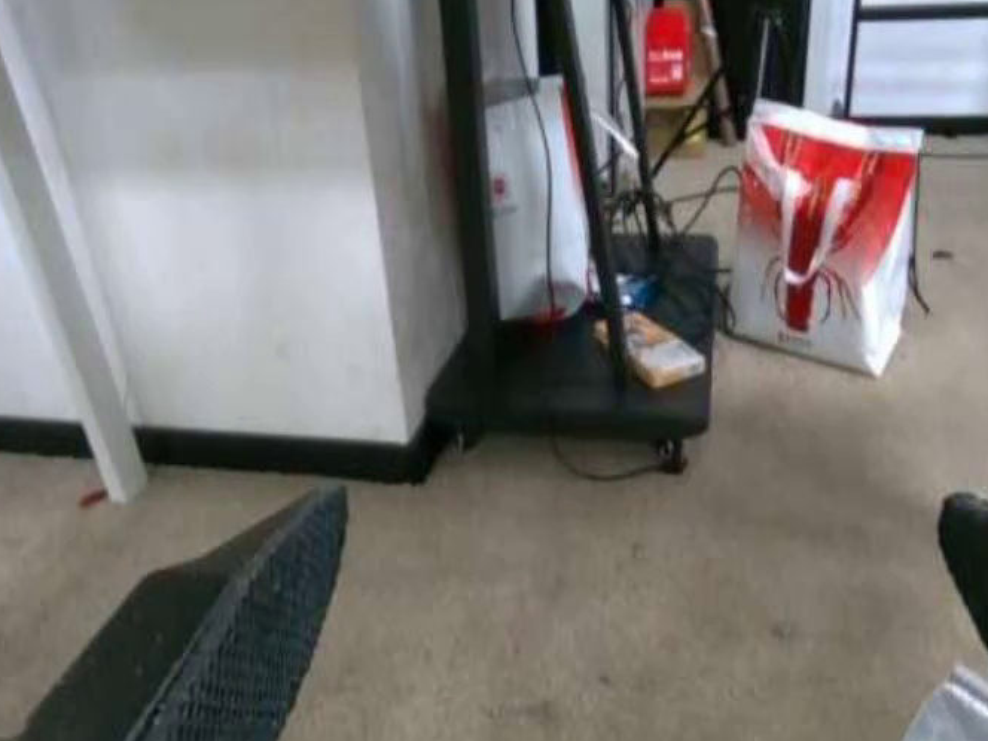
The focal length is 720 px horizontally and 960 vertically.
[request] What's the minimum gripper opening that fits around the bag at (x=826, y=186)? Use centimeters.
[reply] Looks like 29 cm.
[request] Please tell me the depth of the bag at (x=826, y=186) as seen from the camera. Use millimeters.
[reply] 1171 mm.
